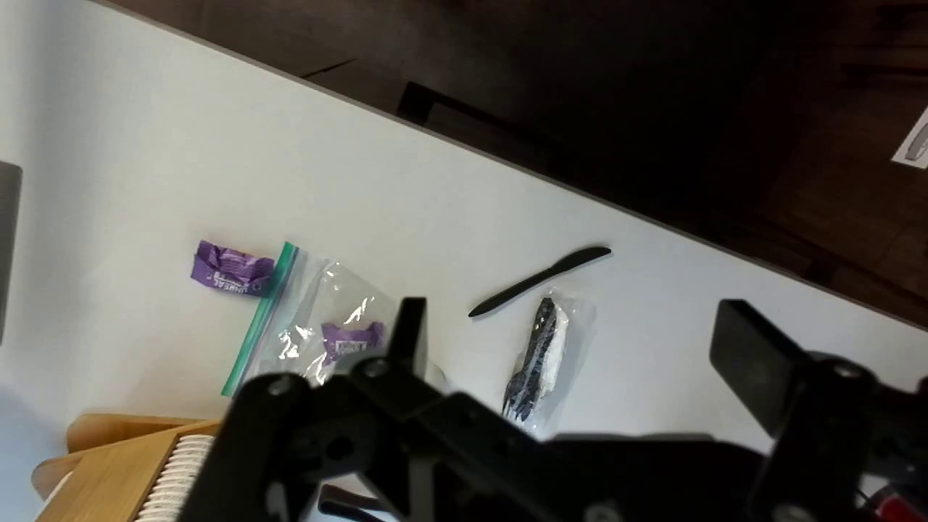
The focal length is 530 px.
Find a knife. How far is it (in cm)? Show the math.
Position in the image: (591, 252)
Endpoints: (471, 311), (604, 246)
Size in the image = √((604 - 471)² + (311 - 246)²) = 148 px
True size ≈ 15.4 cm
Distance from the camera = focal length · true size / size in the image = 530 · 15.4 / 148 = 55.1 cm
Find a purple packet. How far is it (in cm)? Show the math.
Position in the image: (230, 270)
Endpoints: (194, 260), (268, 280)
Size in the image = √((268 - 194)² + (280 - 260)²) = 77 px
True size ≈ 7.1 cm
Distance from the camera = focal length · true size / size in the image = 530 · 7.1 / 77 = 48.9 cm
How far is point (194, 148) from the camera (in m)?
0.478
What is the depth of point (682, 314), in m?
0.597
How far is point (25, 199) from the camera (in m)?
0.482
